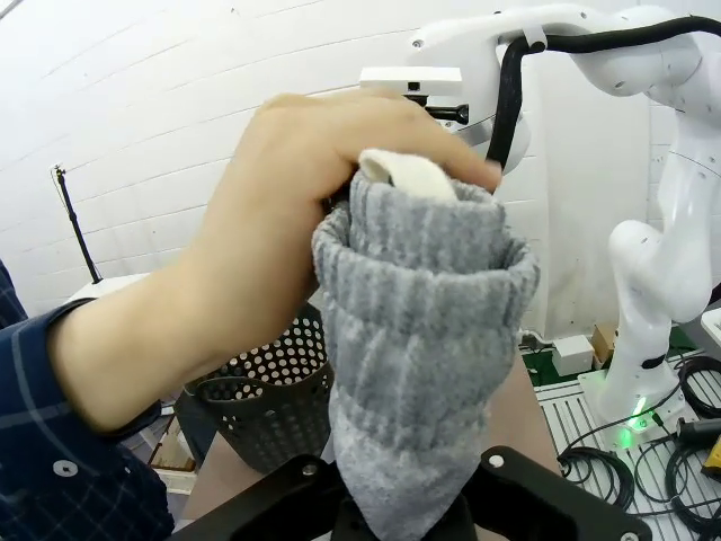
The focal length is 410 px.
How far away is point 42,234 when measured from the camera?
1.873m

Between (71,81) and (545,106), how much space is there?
2.180 m

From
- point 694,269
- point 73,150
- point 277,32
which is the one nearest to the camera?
point 694,269

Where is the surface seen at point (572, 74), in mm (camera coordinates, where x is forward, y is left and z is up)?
(1326, -853, 798)

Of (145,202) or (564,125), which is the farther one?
(145,202)

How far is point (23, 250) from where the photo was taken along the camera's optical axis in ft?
6.342

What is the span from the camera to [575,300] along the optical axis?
1.731m

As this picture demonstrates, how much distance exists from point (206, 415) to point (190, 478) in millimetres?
1154

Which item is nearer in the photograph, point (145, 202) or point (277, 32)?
point (277, 32)

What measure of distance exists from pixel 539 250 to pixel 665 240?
1184mm

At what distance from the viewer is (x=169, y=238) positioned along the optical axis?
1.805m

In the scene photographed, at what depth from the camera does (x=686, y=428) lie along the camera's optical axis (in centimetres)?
56.6

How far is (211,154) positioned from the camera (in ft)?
5.337

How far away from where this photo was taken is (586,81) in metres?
1.331

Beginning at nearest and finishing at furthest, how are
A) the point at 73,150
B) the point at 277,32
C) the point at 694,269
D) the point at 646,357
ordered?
the point at 694,269, the point at 646,357, the point at 277,32, the point at 73,150

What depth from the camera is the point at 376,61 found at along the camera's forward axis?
56.67 inches

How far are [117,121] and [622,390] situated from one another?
2107 millimetres

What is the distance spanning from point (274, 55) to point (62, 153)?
1.244 meters

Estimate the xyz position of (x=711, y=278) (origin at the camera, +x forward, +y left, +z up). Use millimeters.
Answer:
(463, -551, -5)

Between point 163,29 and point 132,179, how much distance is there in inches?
28.23

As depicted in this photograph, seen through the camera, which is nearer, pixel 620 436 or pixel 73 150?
pixel 620 436

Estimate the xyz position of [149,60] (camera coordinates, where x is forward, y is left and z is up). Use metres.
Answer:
(1.461, 0.925, 0.953)

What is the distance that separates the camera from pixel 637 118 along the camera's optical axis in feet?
4.473
